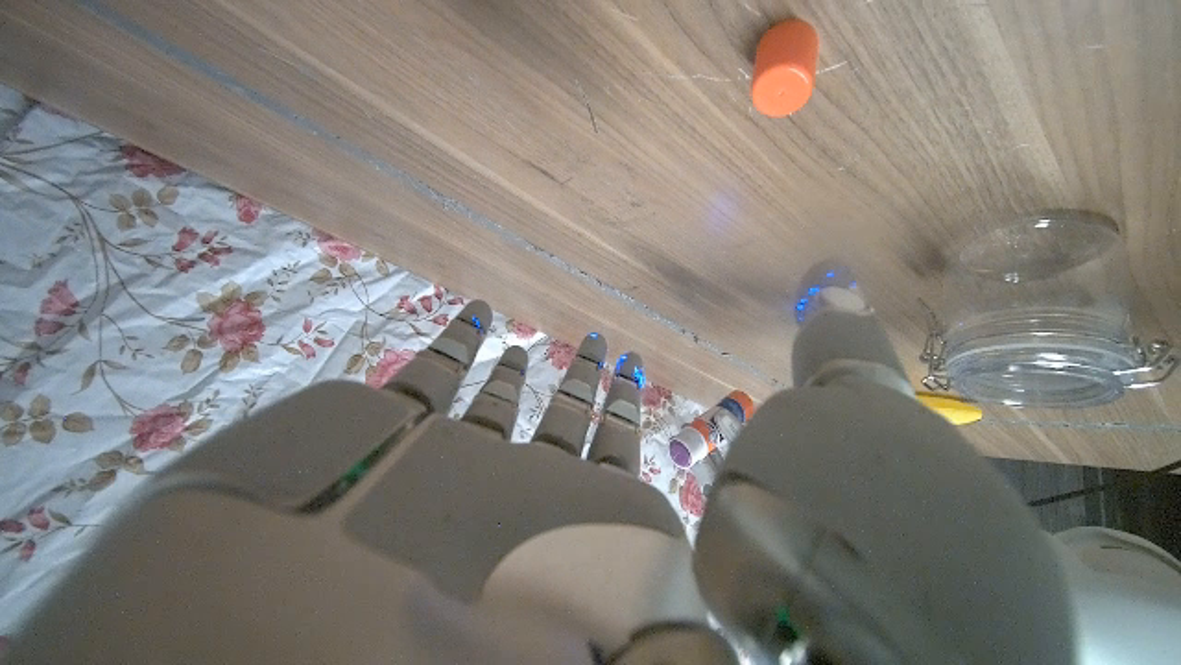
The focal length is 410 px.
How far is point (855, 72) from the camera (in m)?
0.194
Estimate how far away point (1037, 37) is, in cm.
16.4
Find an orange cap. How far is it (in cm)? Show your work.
Position in the image: (788, 45)
Opposite edges: (756, 64), (814, 72)
Size in pixels = √((814 - 756)² + (72 - 64)²) = 59 px
Physical size ≈ 2.4 cm
Depth = focal length · physical size / size in pixels = 410 · 2.4 / 59 = 16.7 cm
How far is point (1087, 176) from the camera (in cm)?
21.0
